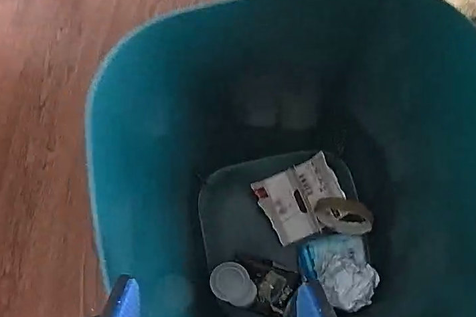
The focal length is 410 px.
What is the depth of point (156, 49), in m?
0.21
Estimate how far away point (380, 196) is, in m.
0.40
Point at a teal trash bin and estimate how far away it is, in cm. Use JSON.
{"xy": [150, 154], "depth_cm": 27.4}
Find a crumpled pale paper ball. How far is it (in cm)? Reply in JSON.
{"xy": [344, 281], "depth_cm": 39.0}
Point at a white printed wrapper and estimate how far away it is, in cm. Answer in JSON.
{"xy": [298, 194], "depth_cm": 44.5}
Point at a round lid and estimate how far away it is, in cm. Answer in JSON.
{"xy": [231, 283], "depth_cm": 42.3}
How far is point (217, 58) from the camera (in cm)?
24.6
